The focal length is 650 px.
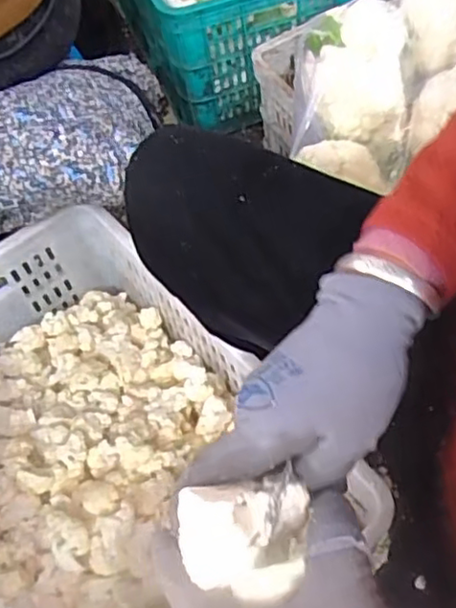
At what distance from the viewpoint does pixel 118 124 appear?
708 mm

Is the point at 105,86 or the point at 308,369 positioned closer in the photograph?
the point at 308,369

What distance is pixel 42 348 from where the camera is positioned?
0.829 metres

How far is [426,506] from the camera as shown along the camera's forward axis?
1.280ft

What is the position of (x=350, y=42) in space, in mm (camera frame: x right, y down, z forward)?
(140, -297, 717)

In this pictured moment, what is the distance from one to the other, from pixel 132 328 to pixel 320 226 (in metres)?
0.366

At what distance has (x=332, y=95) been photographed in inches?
28.81

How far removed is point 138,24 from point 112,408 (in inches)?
29.54

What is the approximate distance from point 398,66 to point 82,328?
0.490 metres

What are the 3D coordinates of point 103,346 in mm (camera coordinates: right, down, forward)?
(-144, 48, 798)

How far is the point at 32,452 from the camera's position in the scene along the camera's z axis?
701 mm

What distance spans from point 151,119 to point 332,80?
8.83 inches

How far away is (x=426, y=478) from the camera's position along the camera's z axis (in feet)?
1.293

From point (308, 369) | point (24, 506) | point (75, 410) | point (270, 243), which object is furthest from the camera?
point (75, 410)

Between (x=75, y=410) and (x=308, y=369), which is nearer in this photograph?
(x=308, y=369)

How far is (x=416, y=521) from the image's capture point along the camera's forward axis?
15.80 inches

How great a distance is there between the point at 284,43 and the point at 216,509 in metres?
0.770

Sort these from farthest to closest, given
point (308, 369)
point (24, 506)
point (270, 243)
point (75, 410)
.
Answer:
point (75, 410), point (24, 506), point (270, 243), point (308, 369)

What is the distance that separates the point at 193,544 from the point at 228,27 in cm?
89.1

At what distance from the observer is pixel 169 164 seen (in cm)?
48.7

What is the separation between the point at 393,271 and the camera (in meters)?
0.329

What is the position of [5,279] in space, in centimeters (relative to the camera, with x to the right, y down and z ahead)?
(-25.8, -3.2, 79.5)

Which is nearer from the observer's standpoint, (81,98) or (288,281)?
(288,281)
